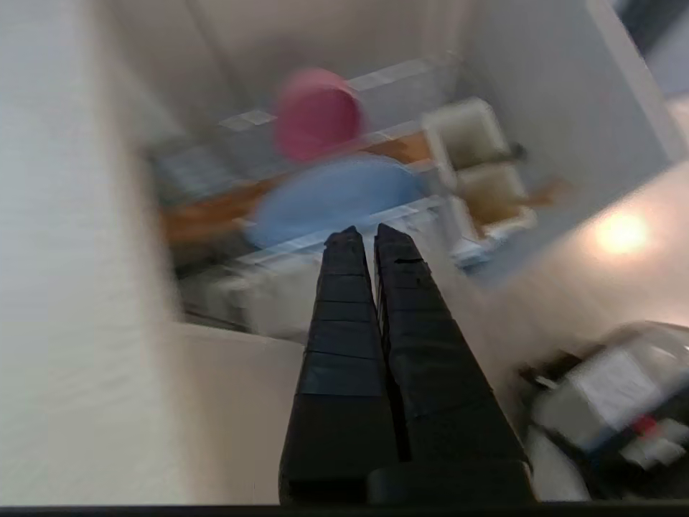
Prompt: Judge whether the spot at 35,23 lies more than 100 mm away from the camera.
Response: yes

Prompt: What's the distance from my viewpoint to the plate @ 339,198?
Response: ~526 mm

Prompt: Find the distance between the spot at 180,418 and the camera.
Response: ~228 mm

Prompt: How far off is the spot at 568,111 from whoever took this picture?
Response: ~415 mm

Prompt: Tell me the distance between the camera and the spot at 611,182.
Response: ~389 mm

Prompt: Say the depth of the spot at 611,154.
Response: ~376 mm

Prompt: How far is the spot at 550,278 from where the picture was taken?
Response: ~1095 mm

